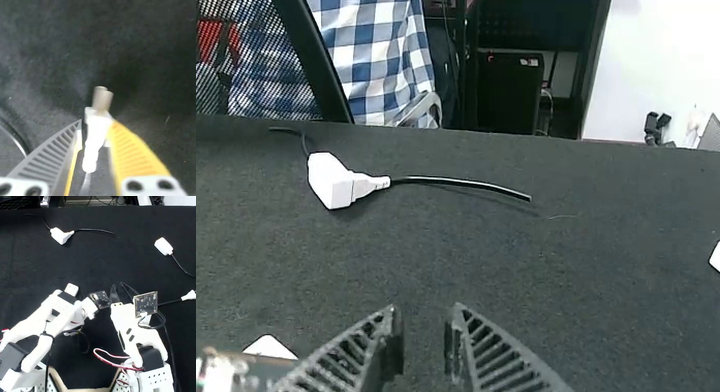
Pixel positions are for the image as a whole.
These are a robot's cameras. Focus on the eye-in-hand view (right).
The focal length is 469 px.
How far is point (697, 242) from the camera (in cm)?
31.6
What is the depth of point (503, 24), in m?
1.538
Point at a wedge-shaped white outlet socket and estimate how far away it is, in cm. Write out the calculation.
Location: (333, 181)
Edges: (332, 210), (349, 169)
Span in the image = √((349 - 332)² + (210 - 169)²) = 44 px
True span ≈ 3.5 cm
Distance = focal length · true span / span in the image = 469 · 3.5 / 44 = 37.3 cm
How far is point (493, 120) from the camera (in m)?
1.649
